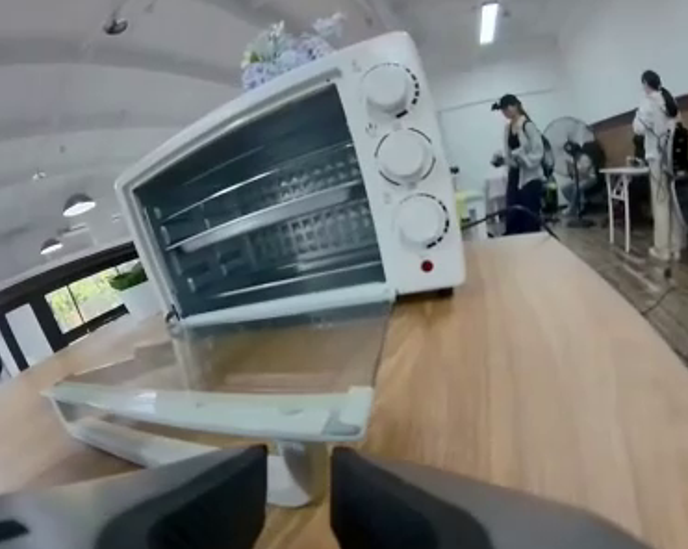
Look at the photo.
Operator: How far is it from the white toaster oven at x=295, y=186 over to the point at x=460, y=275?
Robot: 8.0 inches
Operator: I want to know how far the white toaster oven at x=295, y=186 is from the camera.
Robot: 12.5 inches
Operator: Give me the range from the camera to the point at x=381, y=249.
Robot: 11.5 inches
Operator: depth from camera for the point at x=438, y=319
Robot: 10.7 inches
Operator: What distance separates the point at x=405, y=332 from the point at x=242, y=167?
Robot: 10.5 inches
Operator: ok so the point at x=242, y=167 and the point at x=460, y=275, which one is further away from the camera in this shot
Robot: the point at x=242, y=167
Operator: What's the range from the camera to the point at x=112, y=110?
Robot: 134.4 inches
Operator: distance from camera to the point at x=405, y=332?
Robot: 10.4 inches
